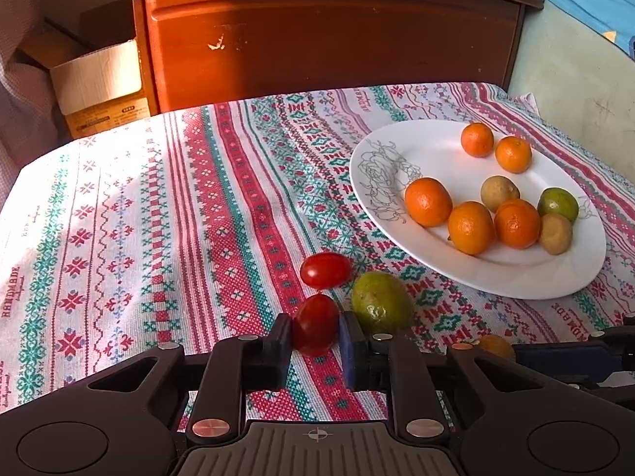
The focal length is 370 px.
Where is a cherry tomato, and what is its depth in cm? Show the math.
Location: (324, 270)
Opposite edges: (299, 274), (351, 266)
Apparent size = √((351 − 299)² + (274 − 266)²) = 53 px
Physical size ≈ 2.7 cm
Distance from the camera = focal length × physical size / apparent size = 370 × 2.7 / 53 = 18.8 cm
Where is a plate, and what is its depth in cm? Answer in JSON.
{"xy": [401, 153], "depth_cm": 28.0}
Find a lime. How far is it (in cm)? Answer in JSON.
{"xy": [556, 199], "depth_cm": 21.5}
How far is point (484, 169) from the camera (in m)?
0.279
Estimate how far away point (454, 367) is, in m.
0.087
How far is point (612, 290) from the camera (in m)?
0.192
